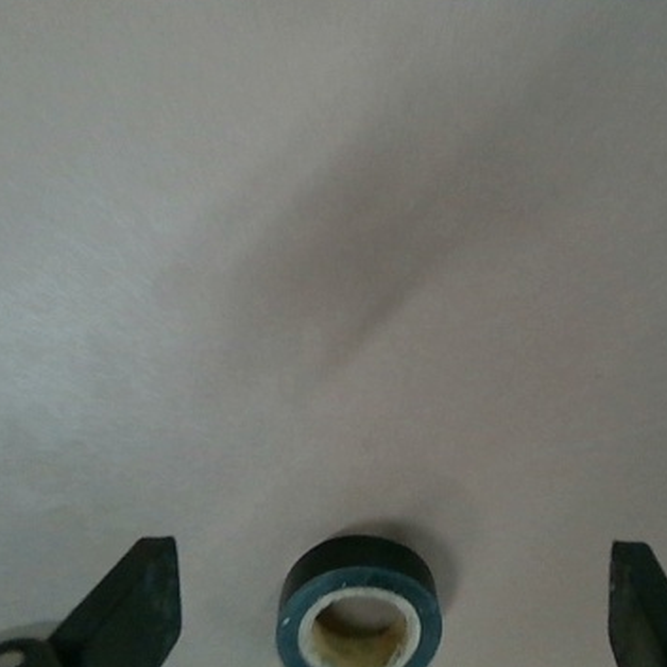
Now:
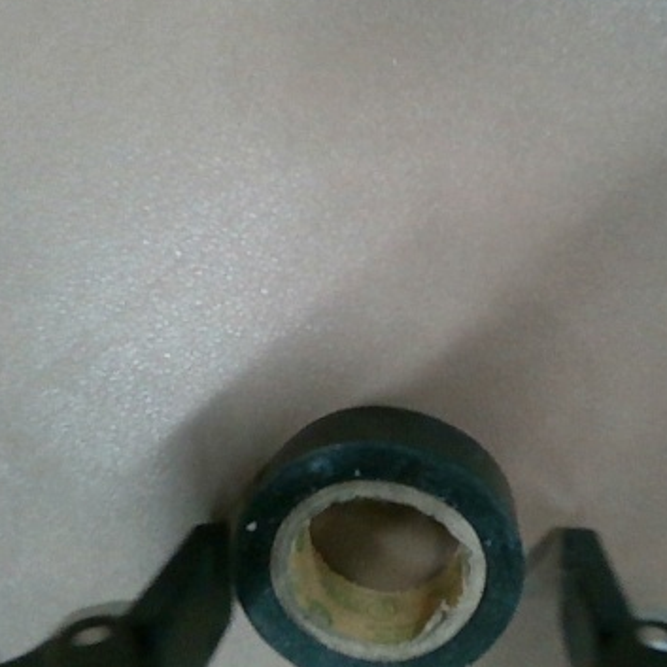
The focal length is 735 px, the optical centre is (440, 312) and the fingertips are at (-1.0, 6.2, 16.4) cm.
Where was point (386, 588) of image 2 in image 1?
[361, 637]
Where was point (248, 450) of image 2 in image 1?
[265, 573]
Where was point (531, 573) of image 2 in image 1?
[446, 625]
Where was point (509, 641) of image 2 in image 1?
[436, 663]
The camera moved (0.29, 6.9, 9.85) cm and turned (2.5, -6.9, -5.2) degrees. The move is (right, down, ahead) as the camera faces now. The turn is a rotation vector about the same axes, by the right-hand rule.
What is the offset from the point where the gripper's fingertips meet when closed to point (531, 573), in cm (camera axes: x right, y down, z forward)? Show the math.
Same point in image 1: (446, 625)
Lens distortion: small
Without the rotation = (446, 625) rotated by (-2.5, 6.9, 5.2) degrees = (505, 669)
Shift in y = 669 - 573 = 96 px
Pixels from centre = 669 - 312 = 357 px
Depth = (focal length * move down - pixels from centre * move ahead) / shift = (735 * 6.9 - 357 * 9.85) / 96 = (5071.5 - 3516.45) / 96 = 1555.05 / 96 = 16.2 cm
Right of the camera = (x - centre x) * depth / focal length = (531 - 440) * 16.2 / 735 = 2.0 cm
Down from the camera = (y - centre y) * depth / focal length = (573 - 312) * 16.2 / 735 = 5.8 cm
Offset = (right, down, depth) - fingertips = (2.0, 5.8, 16.2) - (-1.0, 6.2, 16.4) = (3.0, -0.4, -0.2) cm
Is that point where the fingertips would close? maybe
